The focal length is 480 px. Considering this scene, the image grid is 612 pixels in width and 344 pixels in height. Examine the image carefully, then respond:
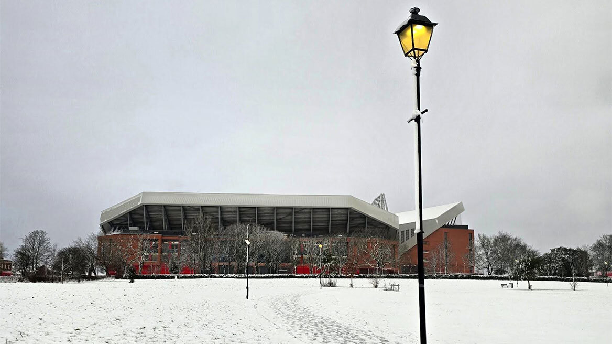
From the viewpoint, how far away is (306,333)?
11953 mm

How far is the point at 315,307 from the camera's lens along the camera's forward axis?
19.5 metres

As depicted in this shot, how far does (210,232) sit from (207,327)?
182 feet

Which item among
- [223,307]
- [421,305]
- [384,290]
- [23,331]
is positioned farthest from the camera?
[384,290]

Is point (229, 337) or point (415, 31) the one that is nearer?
point (415, 31)

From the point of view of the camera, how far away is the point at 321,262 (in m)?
44.4

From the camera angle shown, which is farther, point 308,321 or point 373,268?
point 373,268

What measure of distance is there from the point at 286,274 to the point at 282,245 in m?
9.34

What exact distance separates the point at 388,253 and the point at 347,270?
1806cm

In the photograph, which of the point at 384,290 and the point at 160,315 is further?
the point at 384,290

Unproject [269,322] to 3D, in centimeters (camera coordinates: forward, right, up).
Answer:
(1431, -109, -448)

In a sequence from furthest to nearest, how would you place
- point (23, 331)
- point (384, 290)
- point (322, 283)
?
1. point (322, 283)
2. point (384, 290)
3. point (23, 331)

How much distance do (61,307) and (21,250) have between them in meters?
54.8

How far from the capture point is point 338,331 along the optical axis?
12508 millimetres

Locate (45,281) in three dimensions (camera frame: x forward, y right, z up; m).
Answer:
(42.25, -22.92, -9.67)

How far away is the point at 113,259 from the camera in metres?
55.3

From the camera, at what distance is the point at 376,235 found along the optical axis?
258 ft

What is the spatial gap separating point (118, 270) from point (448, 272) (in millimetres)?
51627

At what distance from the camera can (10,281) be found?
41250 mm

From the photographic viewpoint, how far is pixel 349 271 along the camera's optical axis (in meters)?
60.5

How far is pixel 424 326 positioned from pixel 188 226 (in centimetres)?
7305

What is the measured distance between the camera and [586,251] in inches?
2712

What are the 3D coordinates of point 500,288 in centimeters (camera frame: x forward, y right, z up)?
(3972, 1608, -966)
